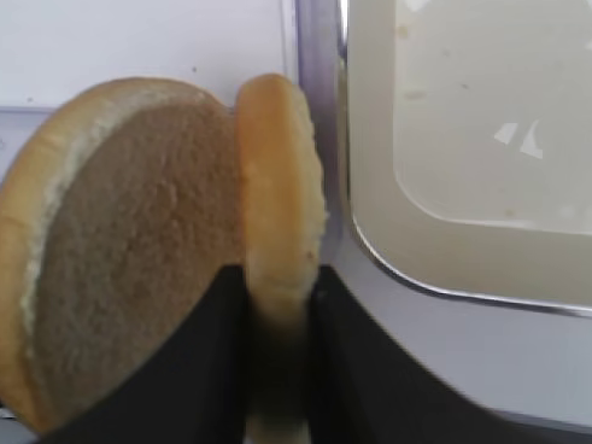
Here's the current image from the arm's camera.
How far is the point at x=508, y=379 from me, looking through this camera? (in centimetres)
About 20.1 cm.
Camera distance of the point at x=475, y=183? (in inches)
About 6.7 in.
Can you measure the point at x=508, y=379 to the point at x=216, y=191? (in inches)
About 4.5 in.
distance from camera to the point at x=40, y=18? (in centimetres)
About 18.7 cm.
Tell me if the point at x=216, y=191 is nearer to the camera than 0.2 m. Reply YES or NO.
YES.
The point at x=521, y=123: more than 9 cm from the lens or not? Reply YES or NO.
YES.
